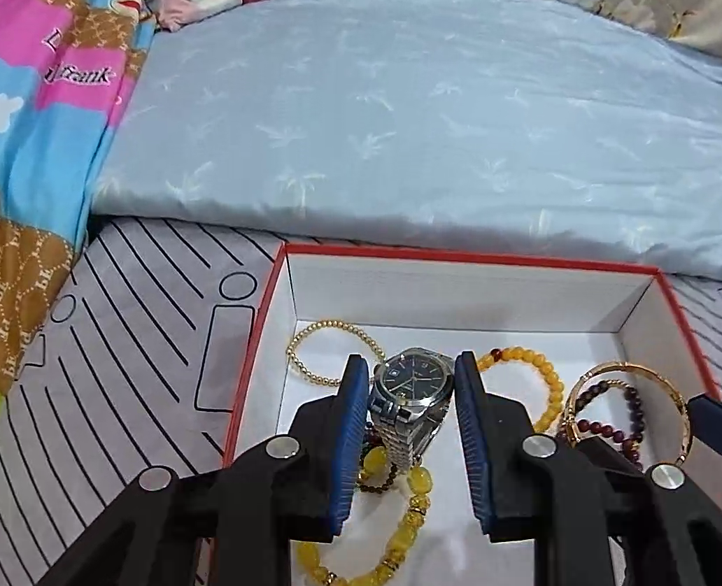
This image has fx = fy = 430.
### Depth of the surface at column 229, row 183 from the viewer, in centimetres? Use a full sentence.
Judging by eye, the surface at column 229, row 183 is 31.0 cm from the camera.

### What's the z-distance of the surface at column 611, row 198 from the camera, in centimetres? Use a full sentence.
In camera coordinates, the surface at column 611, row 198 has a depth of 31.4 cm.

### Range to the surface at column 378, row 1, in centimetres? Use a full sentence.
From the lens, the surface at column 378, row 1 is about 70.5 cm away.

